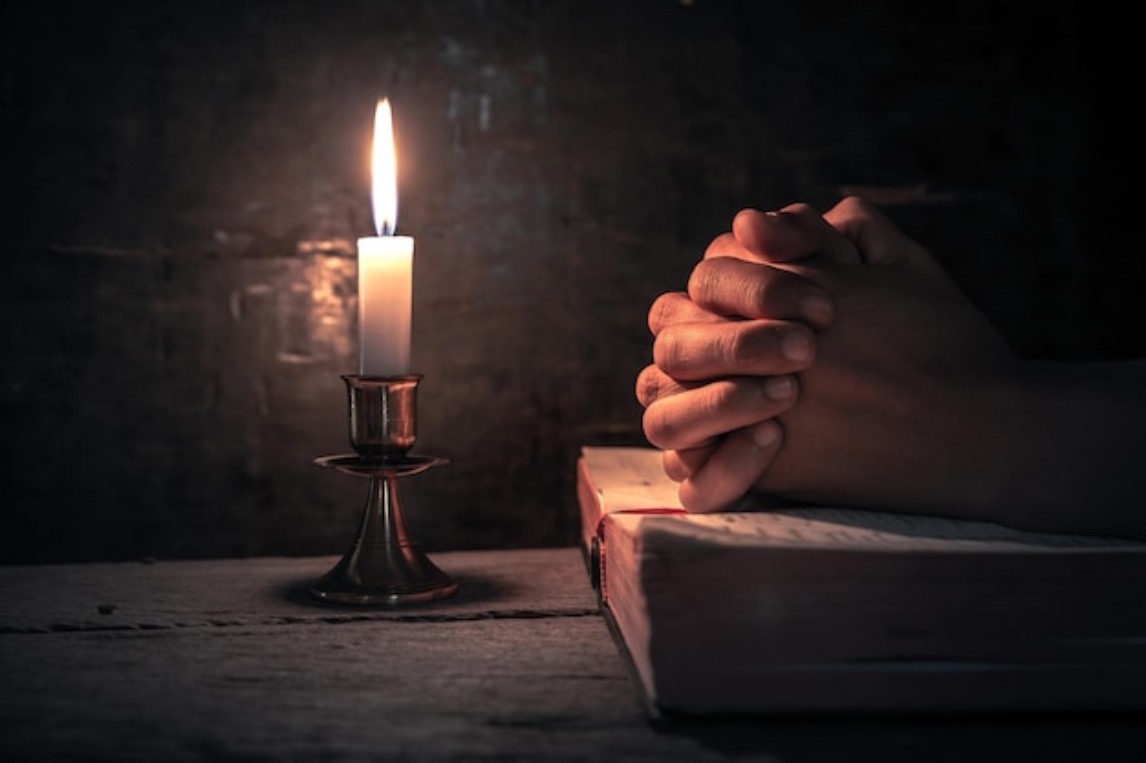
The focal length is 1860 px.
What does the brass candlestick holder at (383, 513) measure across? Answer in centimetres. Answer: Around 4.1 cm across.
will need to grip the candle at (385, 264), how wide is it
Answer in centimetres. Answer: I'd estimate 1.7 cm.
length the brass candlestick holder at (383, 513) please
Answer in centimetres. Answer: Estimated 7.2 cm.
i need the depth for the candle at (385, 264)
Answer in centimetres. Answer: The depth is 59.9 cm.
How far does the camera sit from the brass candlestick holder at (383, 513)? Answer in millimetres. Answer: Somewhere near 603 mm.
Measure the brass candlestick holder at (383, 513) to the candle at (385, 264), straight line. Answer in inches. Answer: My estimate is 3.2 in.
